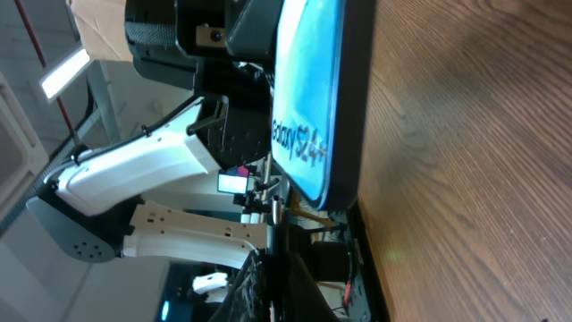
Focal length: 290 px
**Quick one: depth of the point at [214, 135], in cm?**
It's about 26.9 centimeters away.

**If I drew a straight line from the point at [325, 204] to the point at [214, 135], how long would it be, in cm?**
roughly 22.2 centimeters

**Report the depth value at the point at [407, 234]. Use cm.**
36.0 centimeters from the camera.

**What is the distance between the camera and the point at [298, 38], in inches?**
3.0 inches or so.

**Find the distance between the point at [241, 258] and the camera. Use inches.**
16.3 inches.

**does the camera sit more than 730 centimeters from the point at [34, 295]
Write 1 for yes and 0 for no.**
0

